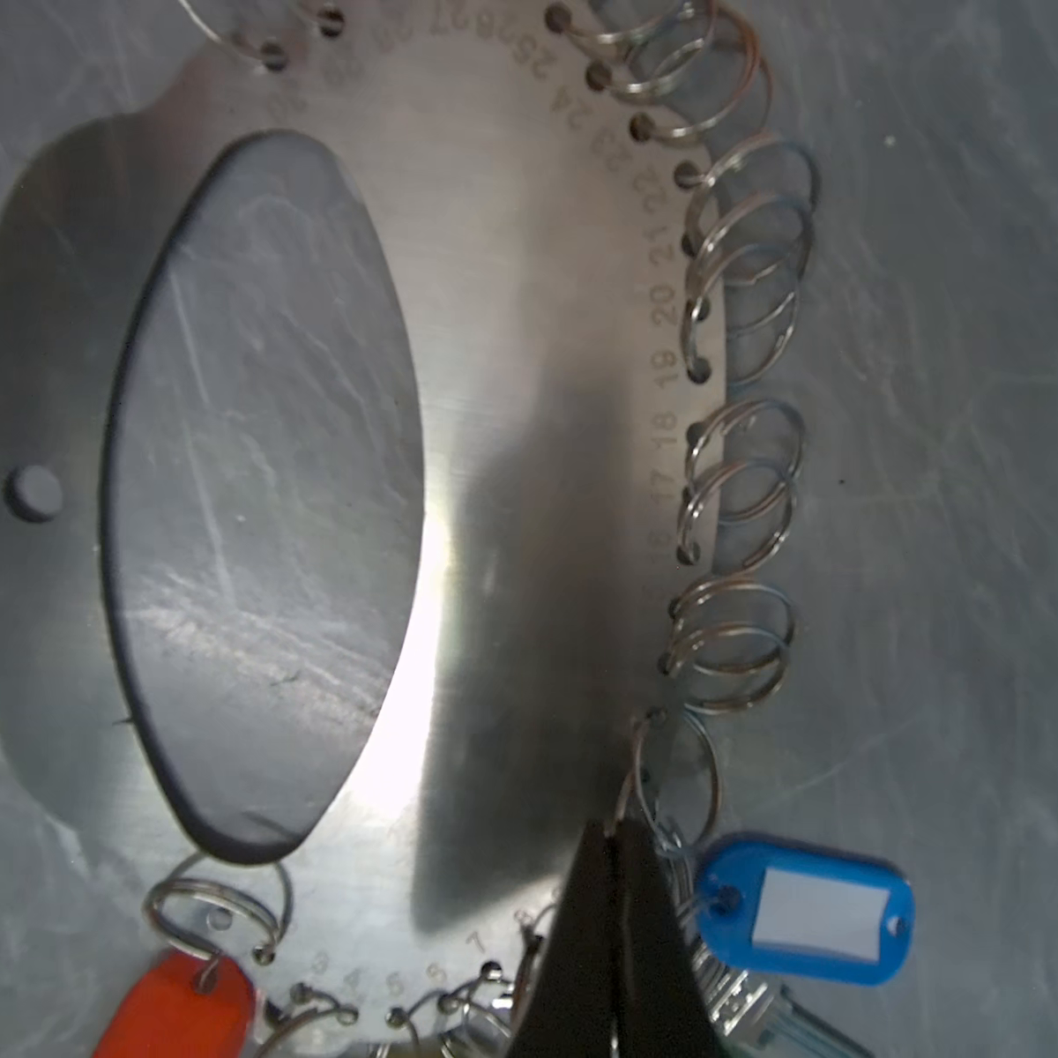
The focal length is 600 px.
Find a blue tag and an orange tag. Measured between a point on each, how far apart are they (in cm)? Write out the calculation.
Blue tag: pixel (807, 912), depth ≈ 12.0 cm
Orange tag: pixel (172, 1019), depth ≈ 10.3 cm
Offset across the image ≈ 11.6 cm
Depth offset = 12.0 - 10.3 = 1.7 cm
Straight-line distance = √(offset across the image² + depth offset²) = √(11.6² + 1.7²) = 11.7 cm
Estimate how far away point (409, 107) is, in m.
0.10
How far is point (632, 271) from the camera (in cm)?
10.3
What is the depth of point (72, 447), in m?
0.10
